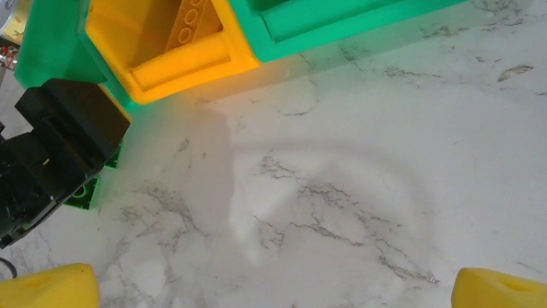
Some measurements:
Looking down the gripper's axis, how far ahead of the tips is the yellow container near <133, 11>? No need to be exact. 23cm
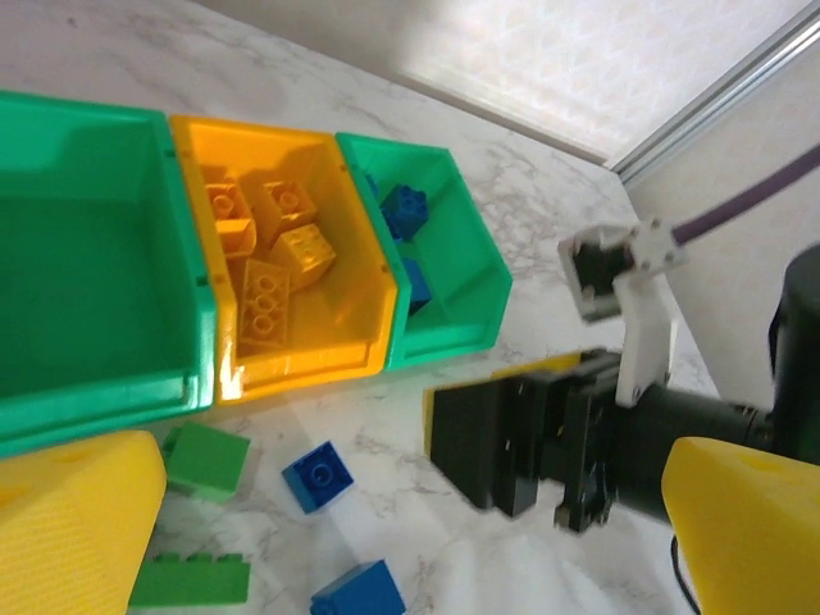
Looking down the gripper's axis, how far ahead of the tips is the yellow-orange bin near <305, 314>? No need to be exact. 26cm
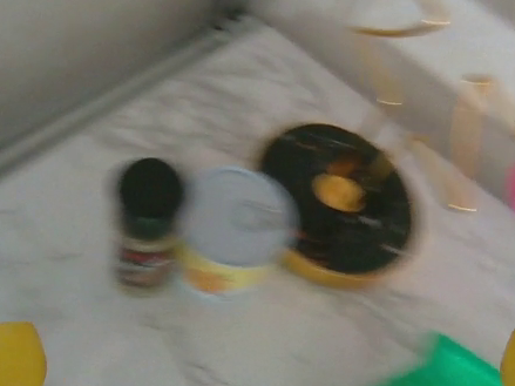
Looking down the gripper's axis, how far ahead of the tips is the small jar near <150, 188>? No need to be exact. 14cm
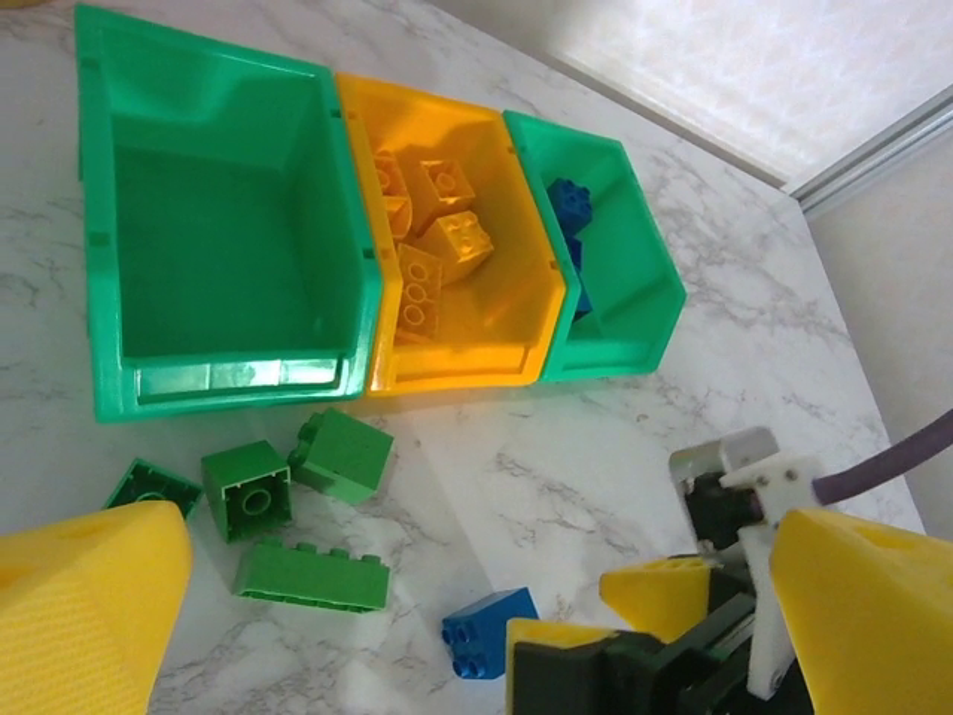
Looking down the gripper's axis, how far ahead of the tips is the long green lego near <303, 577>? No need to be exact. 10cm
